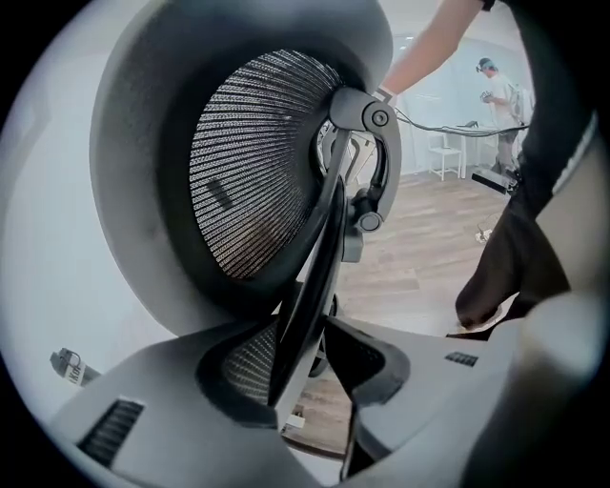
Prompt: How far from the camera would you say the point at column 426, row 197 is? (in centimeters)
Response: Around 156 centimeters.

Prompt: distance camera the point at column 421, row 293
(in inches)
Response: Around 35 inches.

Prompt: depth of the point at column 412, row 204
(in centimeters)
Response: Around 160 centimeters.

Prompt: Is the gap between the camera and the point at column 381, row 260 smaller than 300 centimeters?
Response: Yes.

